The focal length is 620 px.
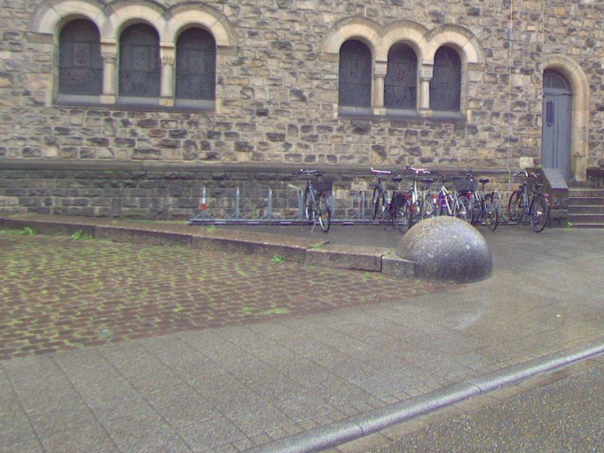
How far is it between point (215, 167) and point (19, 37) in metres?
4.08

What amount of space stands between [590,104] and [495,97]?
10.8ft

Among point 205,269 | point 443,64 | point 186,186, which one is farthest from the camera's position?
point 443,64

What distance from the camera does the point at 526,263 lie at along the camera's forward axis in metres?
8.41

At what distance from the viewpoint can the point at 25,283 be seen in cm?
676

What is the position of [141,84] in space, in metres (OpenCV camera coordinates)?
(-3.09, -2.70, 12.66)

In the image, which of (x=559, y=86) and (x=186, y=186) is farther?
(x=559, y=86)

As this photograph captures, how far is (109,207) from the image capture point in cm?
1233

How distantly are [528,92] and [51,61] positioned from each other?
31.7 ft

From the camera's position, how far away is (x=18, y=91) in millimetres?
12037

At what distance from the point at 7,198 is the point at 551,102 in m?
11.9

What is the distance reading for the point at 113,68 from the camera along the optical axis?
40.9 ft

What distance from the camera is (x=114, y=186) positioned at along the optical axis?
12.3 metres

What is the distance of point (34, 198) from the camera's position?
40.0ft

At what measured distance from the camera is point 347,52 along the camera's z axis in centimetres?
1305

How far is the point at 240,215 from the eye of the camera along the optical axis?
1234 cm

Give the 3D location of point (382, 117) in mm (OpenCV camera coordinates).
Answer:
(1671, -2177, 12810)

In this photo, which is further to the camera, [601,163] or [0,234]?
[601,163]

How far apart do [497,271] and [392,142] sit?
5.54 metres

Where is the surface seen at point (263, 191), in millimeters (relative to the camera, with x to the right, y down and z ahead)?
(-723, -674, 12671)

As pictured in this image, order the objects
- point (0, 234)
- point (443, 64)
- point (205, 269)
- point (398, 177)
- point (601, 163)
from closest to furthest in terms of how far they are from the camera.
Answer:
point (205, 269) < point (0, 234) < point (398, 177) < point (443, 64) < point (601, 163)

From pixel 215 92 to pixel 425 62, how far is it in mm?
4403

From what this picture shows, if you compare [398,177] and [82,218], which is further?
[398,177]
